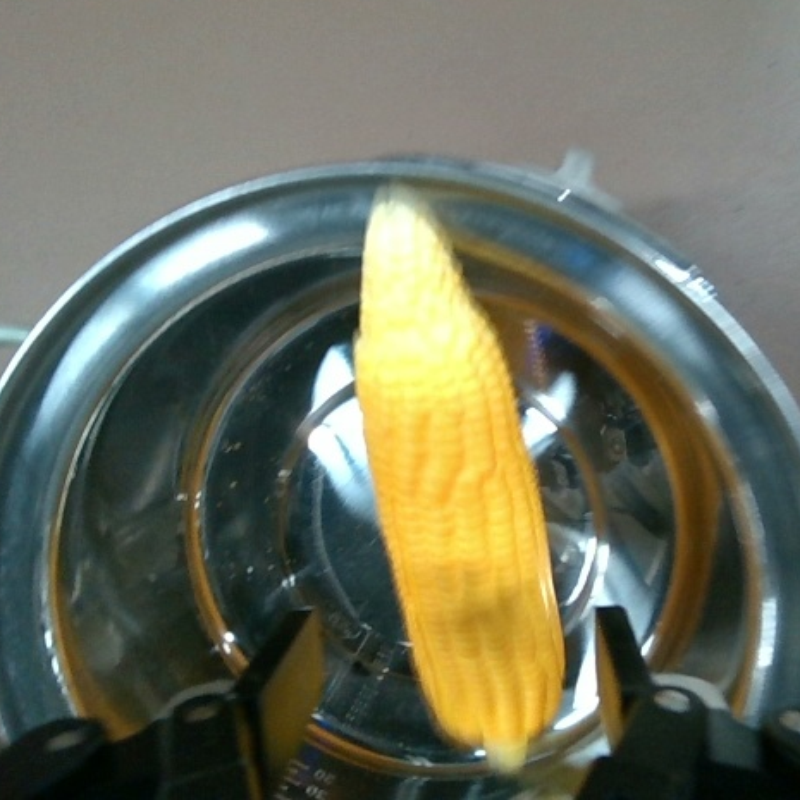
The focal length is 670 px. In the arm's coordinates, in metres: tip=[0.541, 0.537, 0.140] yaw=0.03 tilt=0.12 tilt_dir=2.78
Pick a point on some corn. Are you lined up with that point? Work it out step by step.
Corn: pixel (453, 473)
Spot straight below the gripper: (472, 593)
Gap right in the image ≈ -0.003 m
Gap up in the image ≈ 0.036 m
Image right, in the arm's axes = (cos(yaw), sin(yaw)) = (cos(0.03), sin(0.03)) = (1.000, 0.030)
Image up, in the arm's axes = (-sin(yaw), cos(yaw)) = (-0.030, 1.000)
Move = gap right × image right + gap up × image up = -0.003 × (1.000, 0.030) + 0.036 × (-0.030, 1.000) = (-0.004, 0.036) m
Target = tip + move = (0.541, 0.537) + (-0.004, 0.036) = (0.537, 0.573) m
Distance to move = √((-0.004)² + 0.036²) = 0.036 m
Lined up (within 0.02 m)? 0.036 ≥ 0.02, so no
